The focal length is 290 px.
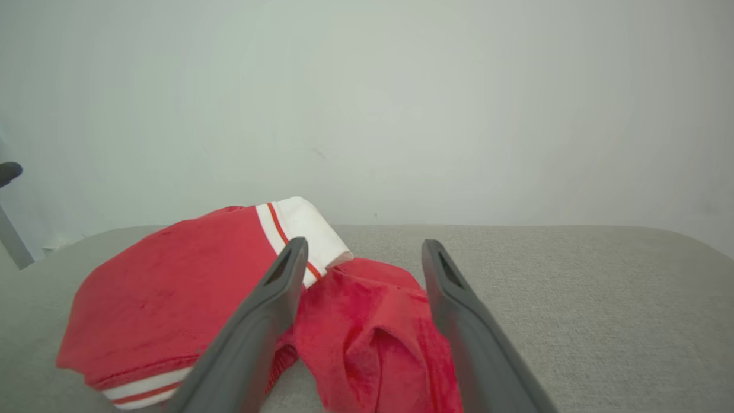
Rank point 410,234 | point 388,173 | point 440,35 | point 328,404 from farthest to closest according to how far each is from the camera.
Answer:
point 388,173
point 440,35
point 410,234
point 328,404

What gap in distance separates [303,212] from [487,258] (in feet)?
0.722

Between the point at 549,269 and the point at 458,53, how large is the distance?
1.510 feet

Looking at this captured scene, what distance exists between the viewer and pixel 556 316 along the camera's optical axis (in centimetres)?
23.6

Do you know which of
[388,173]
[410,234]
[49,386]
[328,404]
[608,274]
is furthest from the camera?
[388,173]

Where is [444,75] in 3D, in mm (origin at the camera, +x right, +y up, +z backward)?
(156, 262, -597)

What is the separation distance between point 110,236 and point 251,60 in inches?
17.75

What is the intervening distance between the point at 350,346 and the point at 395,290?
5.0cm

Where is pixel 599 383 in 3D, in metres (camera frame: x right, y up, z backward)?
(0.157, -0.119, -0.179)

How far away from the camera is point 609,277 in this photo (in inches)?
11.11

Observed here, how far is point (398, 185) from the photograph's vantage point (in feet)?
2.277

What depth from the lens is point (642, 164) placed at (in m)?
0.580

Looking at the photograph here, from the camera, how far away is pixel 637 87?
539 millimetres

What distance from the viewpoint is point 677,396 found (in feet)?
0.543

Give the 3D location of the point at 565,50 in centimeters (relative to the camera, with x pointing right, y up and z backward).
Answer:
(36.7, 29.0, -54.4)

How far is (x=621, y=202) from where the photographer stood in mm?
615

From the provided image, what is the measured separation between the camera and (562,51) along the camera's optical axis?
546 mm

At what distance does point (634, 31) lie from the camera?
1.681 ft

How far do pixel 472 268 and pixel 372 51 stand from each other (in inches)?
19.44

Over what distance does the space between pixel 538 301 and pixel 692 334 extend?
115 mm

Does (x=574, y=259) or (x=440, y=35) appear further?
(x=440, y=35)

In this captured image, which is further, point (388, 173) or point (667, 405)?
point (388, 173)

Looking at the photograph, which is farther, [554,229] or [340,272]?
[554,229]
